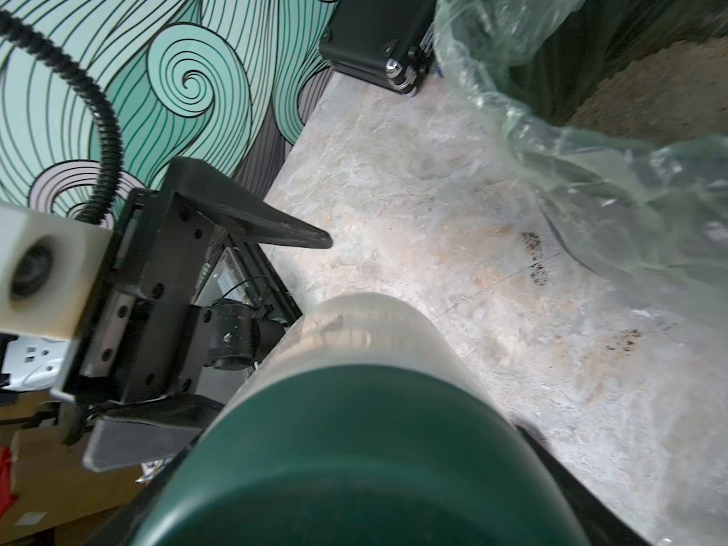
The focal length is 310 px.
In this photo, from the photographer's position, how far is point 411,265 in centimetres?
40.9

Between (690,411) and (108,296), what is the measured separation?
1.310ft

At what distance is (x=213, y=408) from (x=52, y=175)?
0.541 meters

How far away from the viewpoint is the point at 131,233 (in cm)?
14.8

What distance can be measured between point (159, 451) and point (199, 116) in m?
0.550

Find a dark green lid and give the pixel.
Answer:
(360, 448)

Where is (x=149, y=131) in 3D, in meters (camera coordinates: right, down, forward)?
(-0.361, -0.221, 0.503)

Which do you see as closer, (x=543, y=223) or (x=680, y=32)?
(x=680, y=32)

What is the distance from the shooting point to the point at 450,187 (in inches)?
15.64

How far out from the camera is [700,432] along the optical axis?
24.0 centimetres

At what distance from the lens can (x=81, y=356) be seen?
0.138 metres

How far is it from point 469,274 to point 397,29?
0.332 meters

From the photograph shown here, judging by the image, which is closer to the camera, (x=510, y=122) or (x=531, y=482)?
(x=531, y=482)

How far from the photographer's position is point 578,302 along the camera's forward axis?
29.9 cm

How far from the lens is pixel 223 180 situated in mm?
157

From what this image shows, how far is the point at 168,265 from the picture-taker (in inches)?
6.13

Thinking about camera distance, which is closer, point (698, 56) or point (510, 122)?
point (510, 122)

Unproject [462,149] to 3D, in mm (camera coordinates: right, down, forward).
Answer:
(127, -148, 397)
